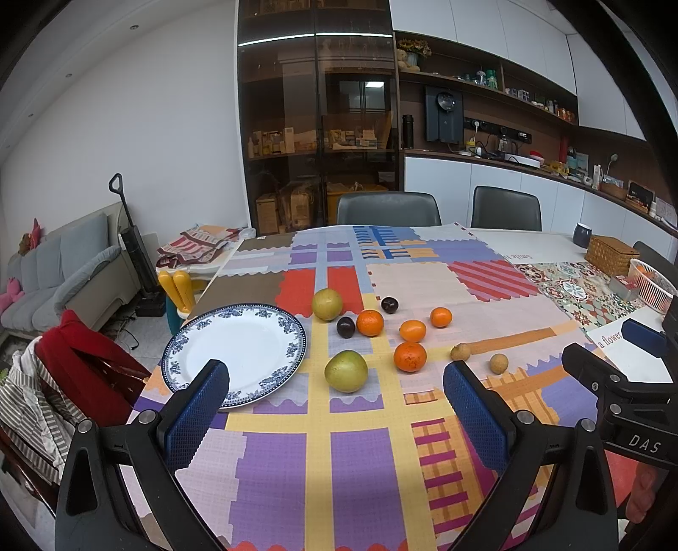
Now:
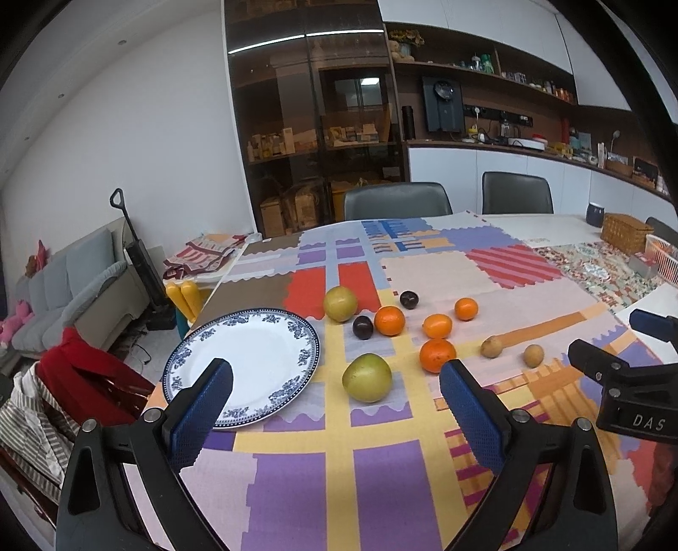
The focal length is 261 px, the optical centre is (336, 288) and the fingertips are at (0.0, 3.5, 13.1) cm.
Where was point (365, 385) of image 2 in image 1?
[344, 378]
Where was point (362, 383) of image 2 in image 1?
[342, 376]
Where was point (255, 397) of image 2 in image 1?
[247, 383]
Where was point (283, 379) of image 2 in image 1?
[273, 368]
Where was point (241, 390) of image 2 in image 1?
[235, 377]
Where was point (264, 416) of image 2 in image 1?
[254, 399]
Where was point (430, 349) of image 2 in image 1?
[403, 350]
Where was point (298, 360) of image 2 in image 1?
[286, 353]
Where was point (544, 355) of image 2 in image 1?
[508, 364]
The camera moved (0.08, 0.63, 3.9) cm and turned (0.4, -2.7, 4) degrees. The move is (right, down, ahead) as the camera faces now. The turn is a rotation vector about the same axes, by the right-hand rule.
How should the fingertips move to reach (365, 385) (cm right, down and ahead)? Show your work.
Same point in image 1: (344, 378)
Lens distortion: small
With the camera's turn undone = (344, 378) rotated by (-0.4, 2.7, -4) degrees = (363, 379)
Shift in y = 379 - 385 = -6 px, too small to triangulate
Estimated depth ~ 22.7 cm
Right of the camera ~ 2.7 cm
Down from the camera ~ 9.0 cm
From the fingertips = (right, down, depth) - fingertips = (2.7, 9.0, 22.7) - (0.0, 3.5, 13.1) = (2.7, 5.5, 9.6) cm
If I closed now, would that point be between the fingertips? no
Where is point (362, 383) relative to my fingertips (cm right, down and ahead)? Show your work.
Same point in image 1: (342, 376)
Lens distortion: small
With the camera's turn undone = (342, 376) rotated by (-0.4, 2.7, -4) degrees = (361, 377)
Shift in y = 377 - 383 = -6 px, too small to triangulate
Estimated depth ~ 22.8 cm
Right of the camera ~ 2.4 cm
Down from the camera ~ 8.8 cm
From the fingertips = (right, down, depth) - fingertips = (2.4, 8.8, 22.8) - (0.0, 3.5, 13.1) = (2.4, 5.3, 9.7) cm
If I closed now, would that point be between the fingertips? no
